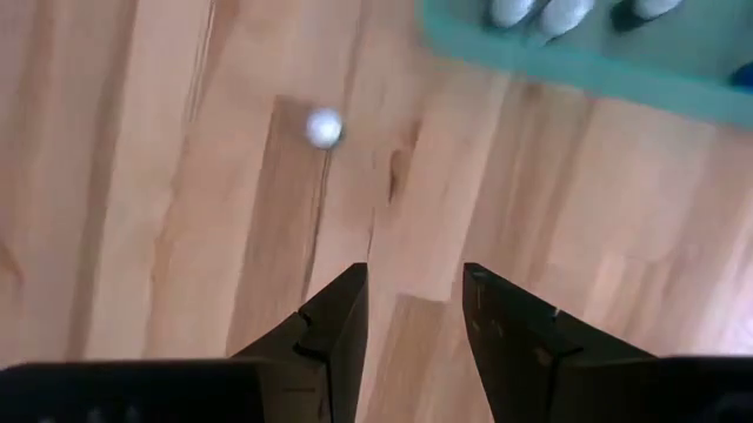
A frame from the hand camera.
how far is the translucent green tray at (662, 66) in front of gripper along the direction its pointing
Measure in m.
0.146
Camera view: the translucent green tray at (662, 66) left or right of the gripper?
right
